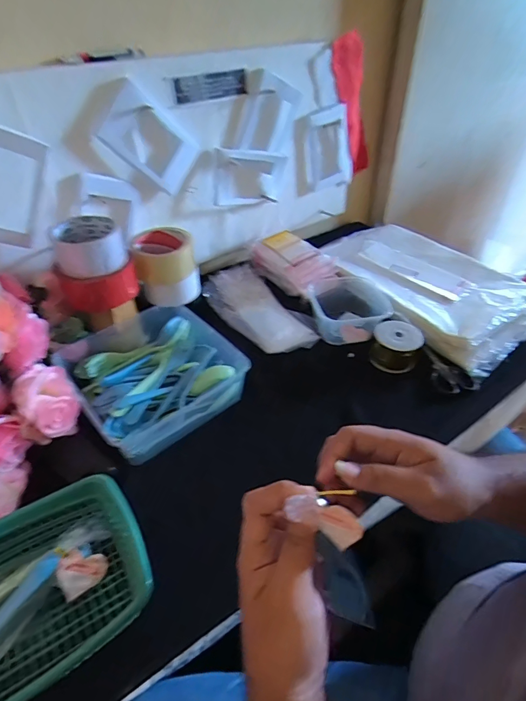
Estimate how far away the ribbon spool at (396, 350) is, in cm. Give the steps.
Edges: (370, 346), (423, 346)
Actual span ≈ 8.1 cm
Span in pixels = 423 - 370 = 53 px
Focal length ≈ 400 px
Depth = focal length * actual span / span in pixels = 400 * 8.1 / 53 = 61.1 cm
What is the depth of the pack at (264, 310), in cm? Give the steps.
Edges: (217, 273), (293, 350)
Actual span ≈ 19.1 cm
Span in pixels = sqrt((293 - 217)^2 + (350 - 273)^2) = 108 px
Depth = focal length * actual span / span in pixels = 400 * 19.1 / 108 = 70.7 cm
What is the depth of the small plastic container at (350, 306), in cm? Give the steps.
Edges: (311, 310), (394, 310)
Actual span ≈ 13.8 cm
Span in pixels = 394 - 311 = 83 px
Depth = focal length * actual span / span in pixels = 400 * 13.8 / 83 = 66.5 cm
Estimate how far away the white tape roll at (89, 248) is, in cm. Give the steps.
Edges: (52, 247), (127, 247)
Actual span ≈ 10.3 cm
Span in pixels = 127 - 52 = 75 px
Depth = focal length * actual span / span in pixels = 400 * 10.3 / 75 = 54.9 cm
